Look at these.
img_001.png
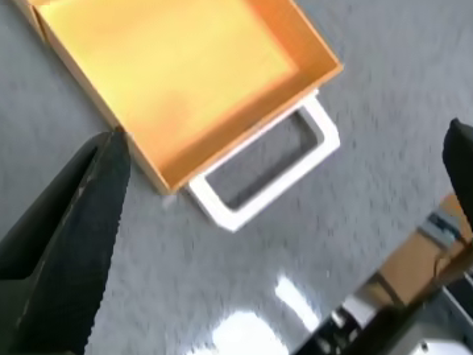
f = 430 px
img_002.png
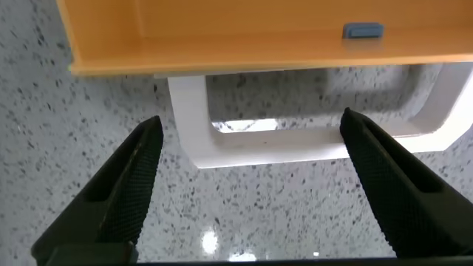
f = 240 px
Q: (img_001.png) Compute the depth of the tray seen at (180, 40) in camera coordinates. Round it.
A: The tray seen at (180, 40) sits 41cm from the camera.
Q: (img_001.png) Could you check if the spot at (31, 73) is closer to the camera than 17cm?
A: Nope.
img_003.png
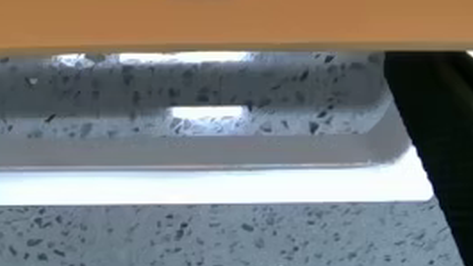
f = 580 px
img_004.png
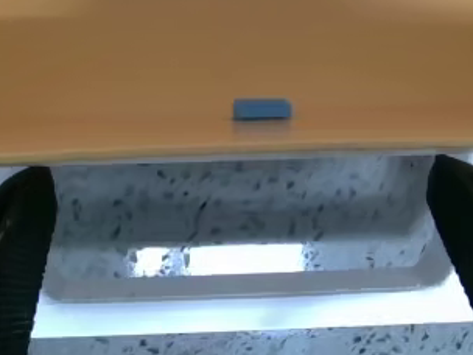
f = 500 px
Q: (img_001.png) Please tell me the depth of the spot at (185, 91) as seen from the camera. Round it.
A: The scene depth at the spot at (185, 91) is 40cm.
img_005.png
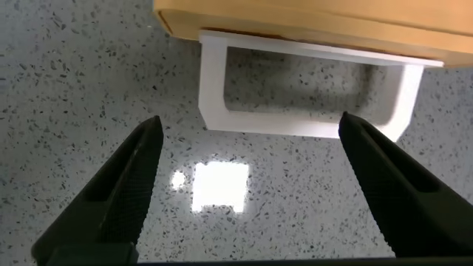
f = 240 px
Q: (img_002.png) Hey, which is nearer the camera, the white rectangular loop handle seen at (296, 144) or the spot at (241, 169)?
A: Of the spot at (241, 169) and the white rectangular loop handle seen at (296, 144), the one nearer the lens is the white rectangular loop handle seen at (296, 144).
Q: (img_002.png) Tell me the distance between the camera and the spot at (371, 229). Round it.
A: The spot at (371, 229) has a depth from the camera of 20cm.
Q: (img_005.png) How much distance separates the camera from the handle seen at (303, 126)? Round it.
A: The handle seen at (303, 126) is at a depth of 15cm.
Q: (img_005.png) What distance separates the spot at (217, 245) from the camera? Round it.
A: From the lens, the spot at (217, 245) is about 21cm away.
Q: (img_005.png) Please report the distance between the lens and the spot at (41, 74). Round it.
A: The spot at (41, 74) is at a depth of 16cm.
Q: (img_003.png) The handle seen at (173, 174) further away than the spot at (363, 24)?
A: Yep.
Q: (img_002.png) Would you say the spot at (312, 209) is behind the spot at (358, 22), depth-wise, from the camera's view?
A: Yep.
